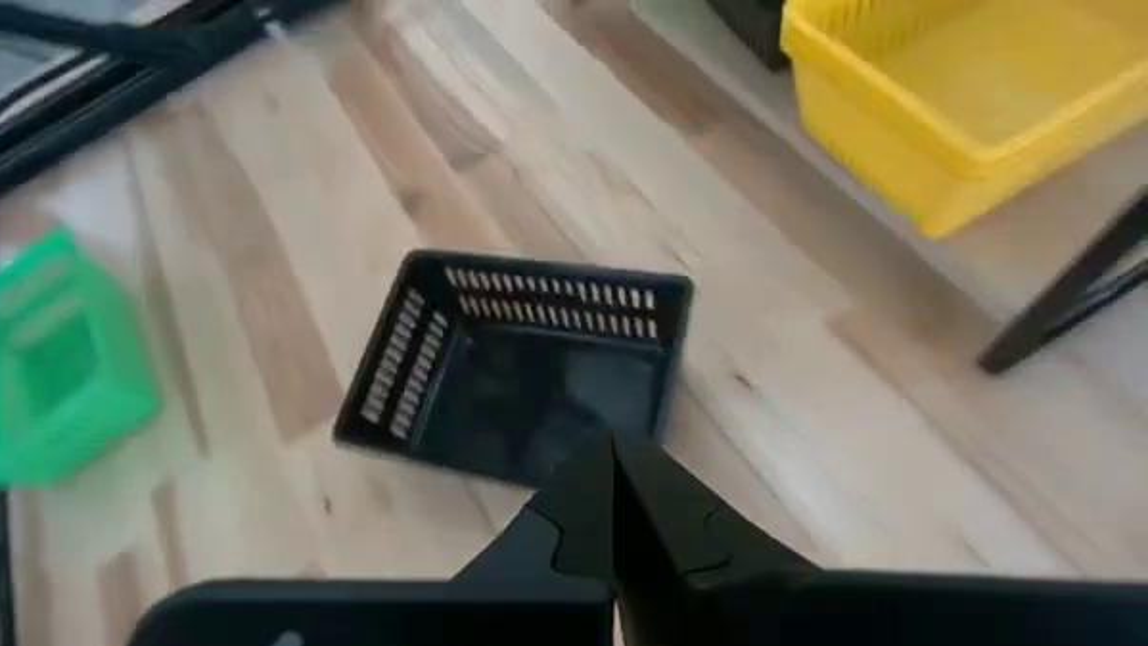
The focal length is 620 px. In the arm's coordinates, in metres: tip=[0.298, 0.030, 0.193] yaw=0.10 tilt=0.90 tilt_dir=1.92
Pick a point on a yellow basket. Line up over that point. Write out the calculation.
Yellow basket: pixel (963, 92)
Where the gripper would land: (700, 596)
Gap right in the image ≈ 0.155 m
Gap up in the image ≈ 0.218 m
Image right, in the arm's axes = (cos(yaw), sin(yaw)) = (cos(0.10), sin(0.10)) = (0.995, 0.100)
Image up, in the arm's axes = (-sin(yaw), cos(yaw)) = (-0.100, 0.995)
Move = gap right * image right + gap up * image up = 0.155 * (0.995, 0.100) + 0.218 * (-0.100, 0.995) = (0.132, 0.232) m
Target = tip + move = (0.298, 0.030) + (0.132, 0.232) = (0.430, 0.262) m
Distance to move = sqrt(0.132^2 + 0.232^2) = 0.267 m
Lined up to begin with (within 0.02 m)? 0.267 >= 0.02, so no
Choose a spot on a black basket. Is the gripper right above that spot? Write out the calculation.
Black basket: pixel (520, 361)
Where the gripper would land: (700, 596)
Gap right in the image ≈ -0.087 m
Gap up in the image ≈ 0.128 m
Image right, in the arm's axes = (cos(yaw), sin(yaw)) = (cos(0.10), sin(0.10)) = (0.995, 0.100)
Image up, in the arm's axes = (-sin(yaw), cos(yaw)) = (-0.100, 0.995)
Move = gap right * image right + gap up * image up = -0.087 * (0.995, 0.100) + 0.128 * (-0.100, 0.995) = (-0.099, 0.119) m
Target = tip + move = (0.298, 0.030) + (-0.099, 0.119) = (0.199, 0.149) m
Distance to move = sqrt((-0.099)^2 + 0.119^2) = 0.155 m
Lined up (within 0.02 m)? 0.155 >= 0.02, so no
